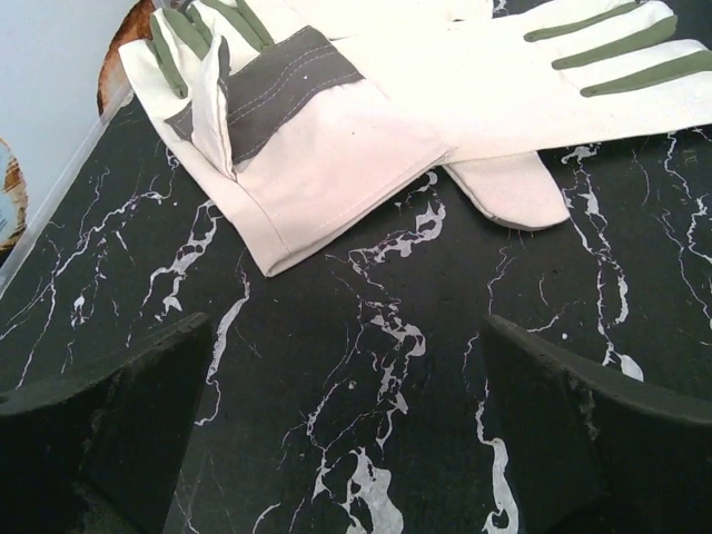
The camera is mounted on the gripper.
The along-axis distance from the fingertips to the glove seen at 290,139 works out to 156 mm.
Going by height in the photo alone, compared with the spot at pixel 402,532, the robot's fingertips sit higher.
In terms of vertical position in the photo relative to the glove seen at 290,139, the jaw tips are further down.
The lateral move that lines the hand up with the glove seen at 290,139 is 36 mm to the left.
